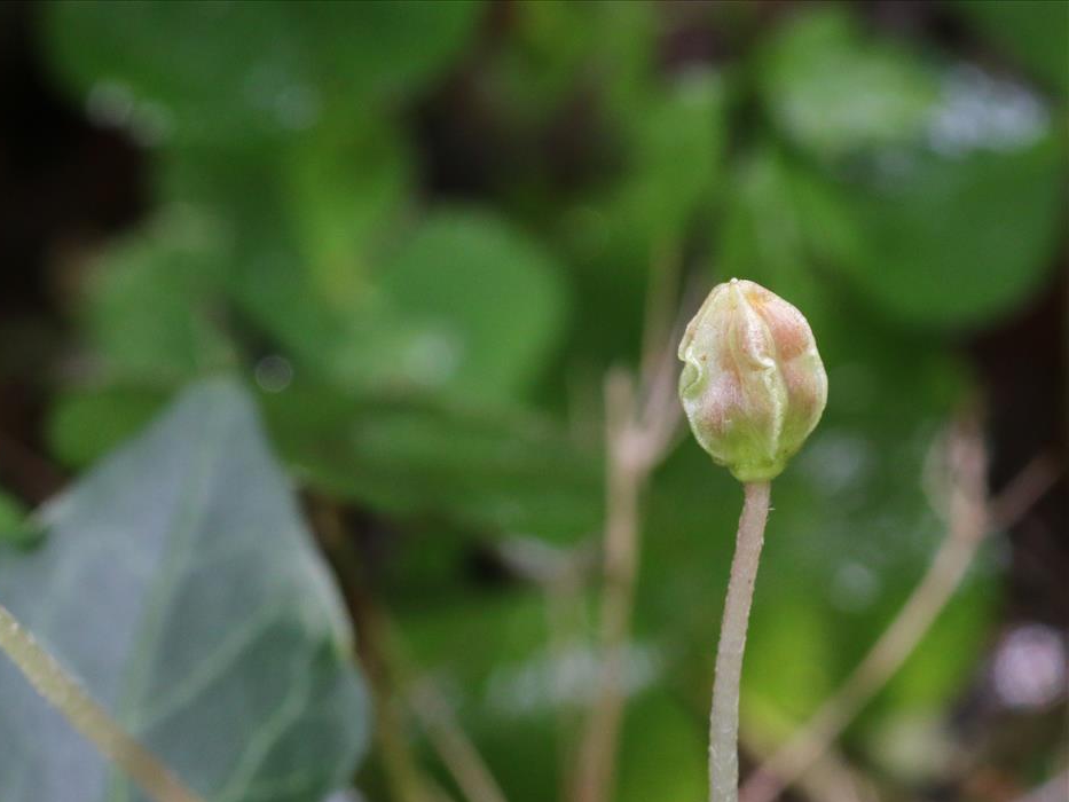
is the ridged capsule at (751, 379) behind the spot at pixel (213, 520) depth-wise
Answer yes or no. No.
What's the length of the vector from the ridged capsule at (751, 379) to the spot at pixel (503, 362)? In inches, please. About 3.2 inches, straight-line.
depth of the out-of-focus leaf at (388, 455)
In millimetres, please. It's about 131 millimetres away.
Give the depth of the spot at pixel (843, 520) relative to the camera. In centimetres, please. Roughly 16.3 centimetres.
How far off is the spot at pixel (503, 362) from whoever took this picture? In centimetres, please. Roughly 16.0 centimetres from the viewpoint.
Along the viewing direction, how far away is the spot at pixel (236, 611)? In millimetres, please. Maybe 103 millimetres.
